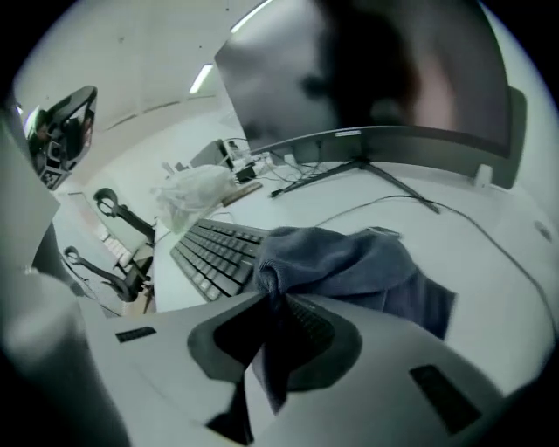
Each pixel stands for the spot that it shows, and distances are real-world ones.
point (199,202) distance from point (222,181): 112 millimetres.
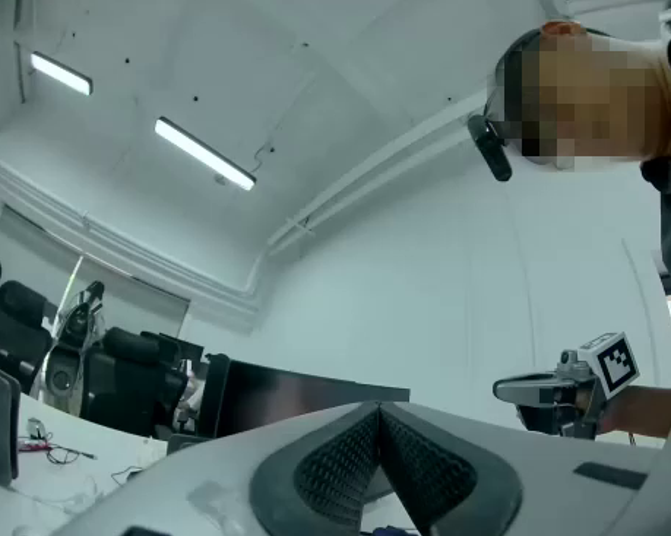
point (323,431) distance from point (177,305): 3421 millimetres.
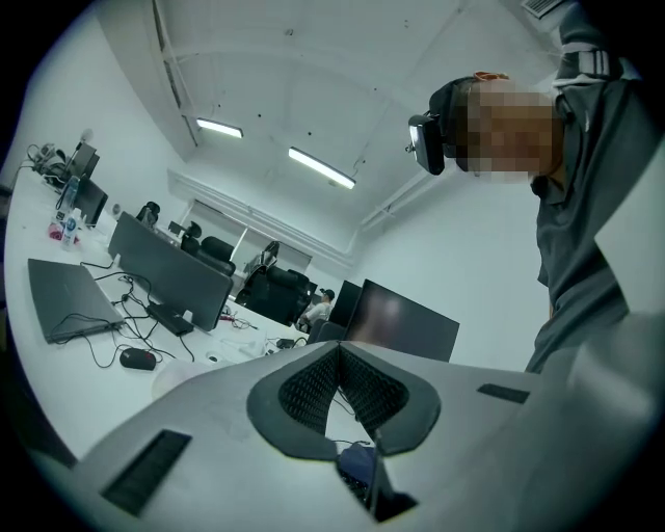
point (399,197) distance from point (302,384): 2653 millimetres.
